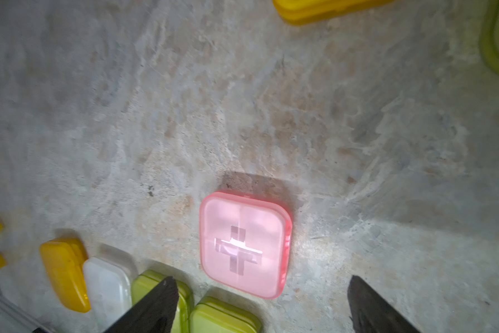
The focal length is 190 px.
**how far do I still have to push forward to be even with the pink pillbox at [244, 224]
Report lengths in inches.**
1.8

**how much left or right till im lined up with the pink pillbox
Report lengths in inches.**
left: 0.5

